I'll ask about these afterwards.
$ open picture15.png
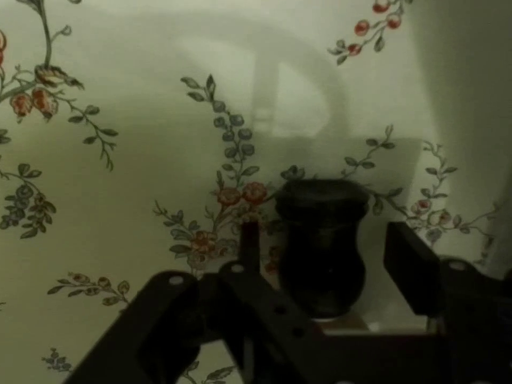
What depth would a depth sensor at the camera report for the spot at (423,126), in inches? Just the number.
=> 6.3
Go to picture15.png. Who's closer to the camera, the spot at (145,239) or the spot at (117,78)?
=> spot at (117,78)
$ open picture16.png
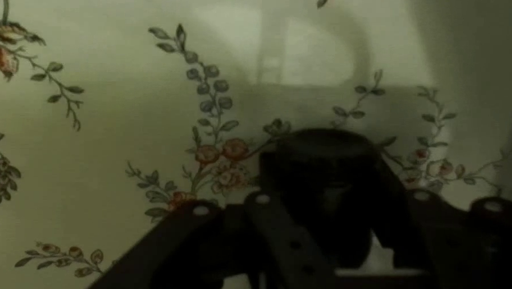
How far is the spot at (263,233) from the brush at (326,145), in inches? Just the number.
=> 2.1
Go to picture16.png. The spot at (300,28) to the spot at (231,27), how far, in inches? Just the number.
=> 0.9
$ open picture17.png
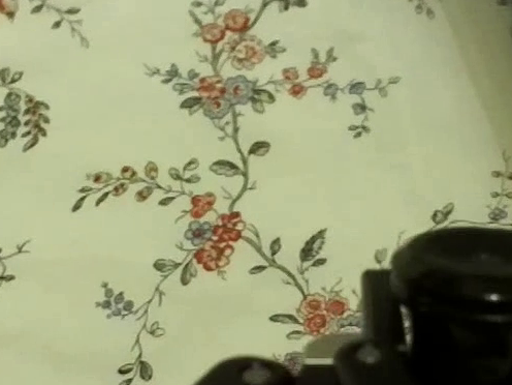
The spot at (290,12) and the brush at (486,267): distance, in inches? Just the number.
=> 7.7
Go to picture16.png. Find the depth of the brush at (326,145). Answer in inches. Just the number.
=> 5.8
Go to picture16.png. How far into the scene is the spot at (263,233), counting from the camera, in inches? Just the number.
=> 4.1
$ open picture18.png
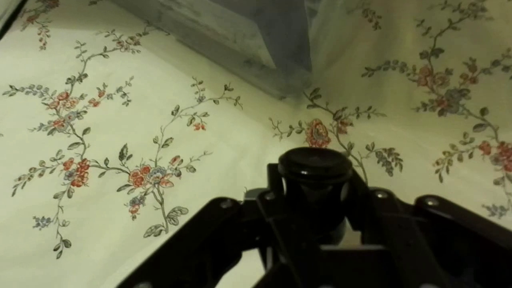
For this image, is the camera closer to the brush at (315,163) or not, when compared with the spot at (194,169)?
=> Yep
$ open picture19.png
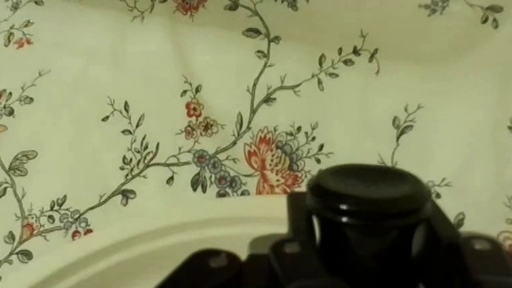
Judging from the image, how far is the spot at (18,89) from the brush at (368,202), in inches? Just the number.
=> 8.8
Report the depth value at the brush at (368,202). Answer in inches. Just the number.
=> 5.2
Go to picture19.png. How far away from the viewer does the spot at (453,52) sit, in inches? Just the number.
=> 9.3
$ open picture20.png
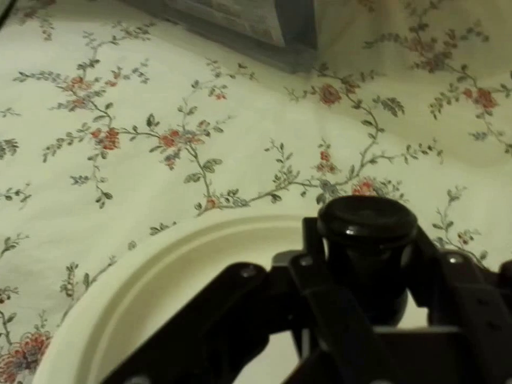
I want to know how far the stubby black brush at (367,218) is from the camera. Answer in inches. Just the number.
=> 5.4
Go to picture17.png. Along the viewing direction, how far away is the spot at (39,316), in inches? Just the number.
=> 11.0
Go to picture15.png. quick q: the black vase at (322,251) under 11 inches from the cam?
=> Yep
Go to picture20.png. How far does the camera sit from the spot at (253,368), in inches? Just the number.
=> 9.3
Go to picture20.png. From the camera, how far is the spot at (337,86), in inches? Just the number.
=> 14.1
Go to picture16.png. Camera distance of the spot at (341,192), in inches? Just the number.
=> 5.4
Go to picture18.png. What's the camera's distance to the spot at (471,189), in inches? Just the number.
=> 8.3
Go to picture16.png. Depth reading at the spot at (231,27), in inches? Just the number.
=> 5.6
